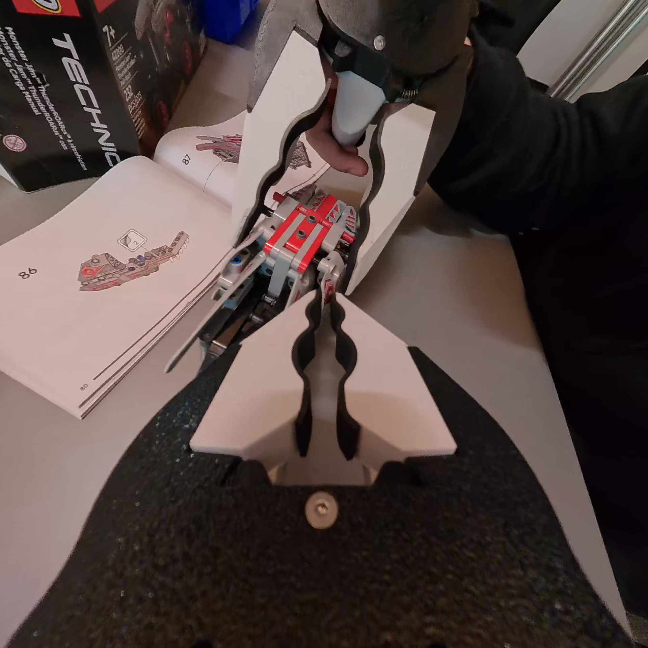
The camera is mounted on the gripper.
Check if the black set box at (63, 87) is closer to camera than the model at (301, 235).
Answer:
No.
Measure how far the model at (301, 235) and the black set box at (63, 87) are from each other. Report lengths in millimeters.
Answer:
201 millimeters.
Relative to pixel (250, 524), how far back does the open instruction booklet at (105, 280) sit (millimeters)?
Answer:
154 millimeters.
what's the real distance the open instruction booklet at (105, 280) to pixel (341, 343)
Report lengths in millimeters.
Answer:
197 millimeters.
